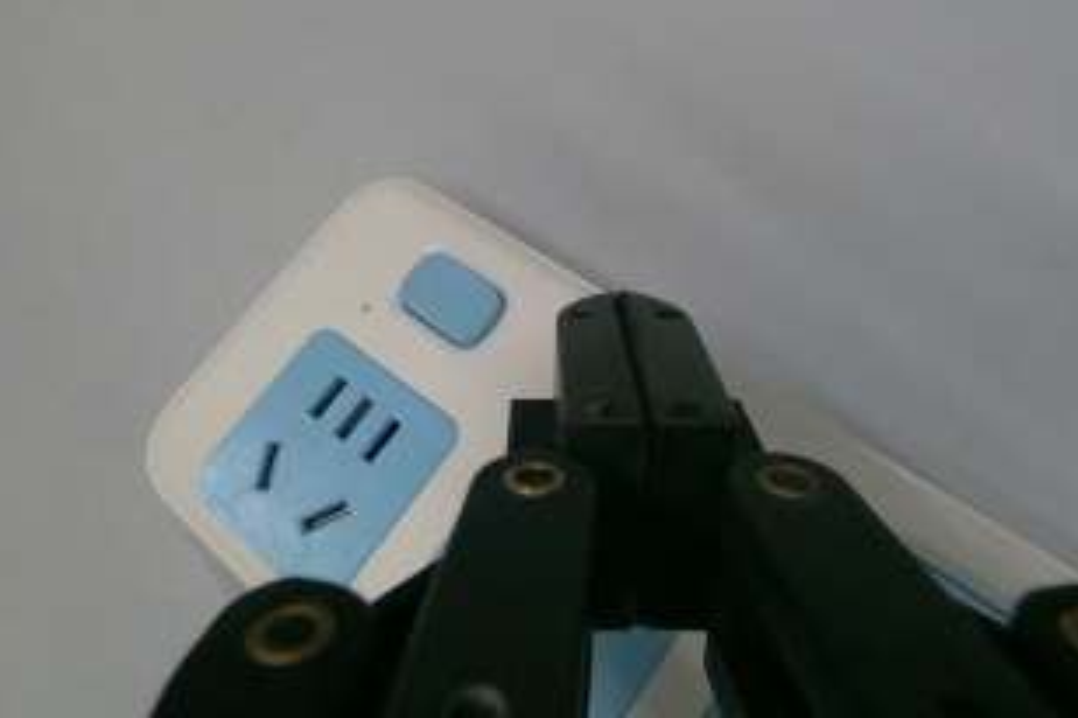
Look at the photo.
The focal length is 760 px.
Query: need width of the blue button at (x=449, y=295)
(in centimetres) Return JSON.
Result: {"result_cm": 1.2}
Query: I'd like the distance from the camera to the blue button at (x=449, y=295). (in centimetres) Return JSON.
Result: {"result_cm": 12.9}
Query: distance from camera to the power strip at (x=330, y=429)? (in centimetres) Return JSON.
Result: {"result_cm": 12.4}
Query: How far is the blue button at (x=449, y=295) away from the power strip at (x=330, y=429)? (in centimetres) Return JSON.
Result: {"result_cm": 2.9}
